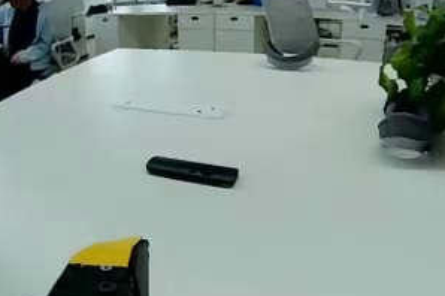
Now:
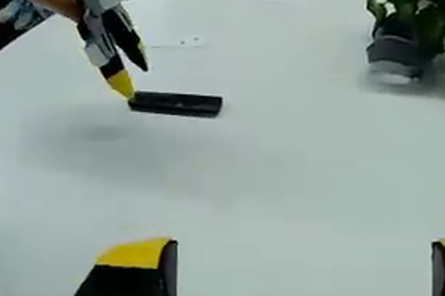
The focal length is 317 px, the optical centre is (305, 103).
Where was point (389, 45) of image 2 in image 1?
[399, 122]
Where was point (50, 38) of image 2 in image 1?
[68, 89]
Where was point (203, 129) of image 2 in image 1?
[219, 197]
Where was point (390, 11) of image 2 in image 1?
[401, 87]
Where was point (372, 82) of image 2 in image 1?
[383, 157]
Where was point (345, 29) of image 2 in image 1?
[357, 103]
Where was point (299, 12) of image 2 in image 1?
[313, 86]
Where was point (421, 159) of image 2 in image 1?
[429, 230]
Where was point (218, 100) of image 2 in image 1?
[235, 172]
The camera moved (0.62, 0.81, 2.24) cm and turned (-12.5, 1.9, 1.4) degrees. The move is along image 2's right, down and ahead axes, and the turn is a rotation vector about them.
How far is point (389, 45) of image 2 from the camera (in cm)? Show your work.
Match in image 1: (399, 122)
Lens distortion: small
With the camera's turn undone = (399, 122) rotated by (12.5, -1.9, -1.4) degrees = (388, 50)
Shift in y = 50 - 45 = 5 px, too small to triangulate
Estimated depth ~ 50.1 cm
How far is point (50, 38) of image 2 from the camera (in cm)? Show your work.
Match in image 1: (68, 89)
Lens distortion: too large to triangulate
Estimated depth ~ 68.6 cm
